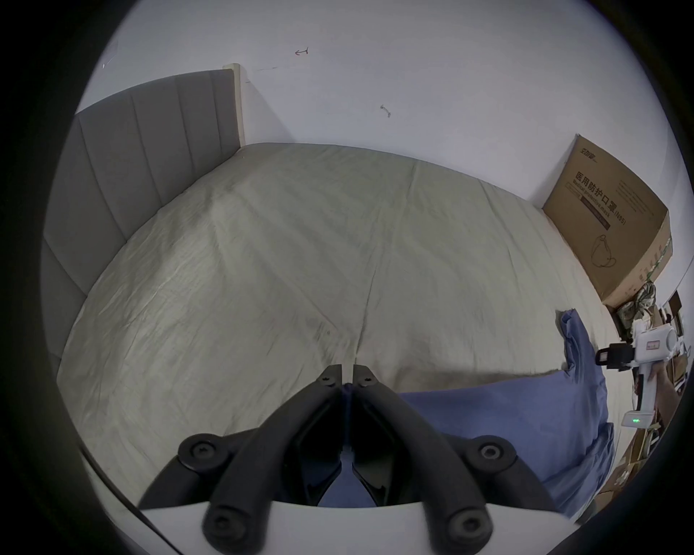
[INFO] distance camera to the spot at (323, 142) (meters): 0.71
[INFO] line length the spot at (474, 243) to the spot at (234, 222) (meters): 0.48
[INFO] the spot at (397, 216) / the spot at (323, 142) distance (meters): 0.57
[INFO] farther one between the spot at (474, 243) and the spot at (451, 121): spot at (451, 121)
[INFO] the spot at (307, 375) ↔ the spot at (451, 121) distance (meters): 0.91
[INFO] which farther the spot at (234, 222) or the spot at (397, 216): spot at (397, 216)
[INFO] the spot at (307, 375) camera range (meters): 0.19
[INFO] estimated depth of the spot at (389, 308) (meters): 0.25
